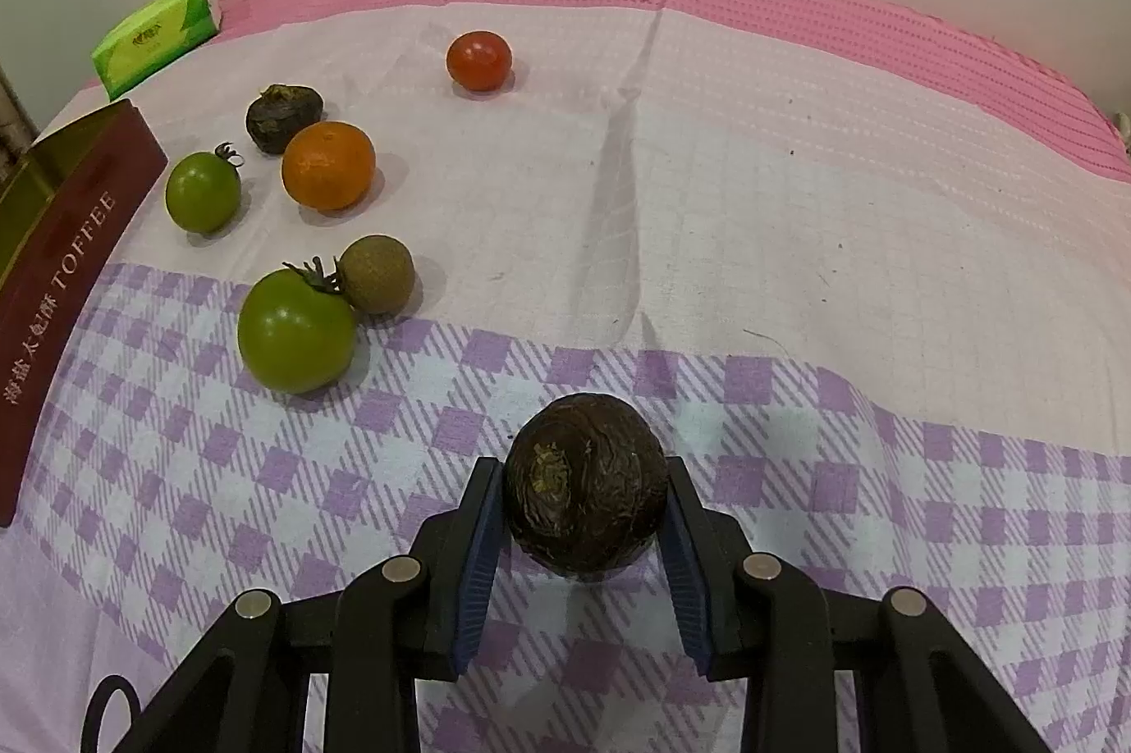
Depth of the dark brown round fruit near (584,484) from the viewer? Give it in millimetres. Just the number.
101

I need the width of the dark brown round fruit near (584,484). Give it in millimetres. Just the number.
36

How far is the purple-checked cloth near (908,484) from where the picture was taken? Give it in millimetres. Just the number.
123

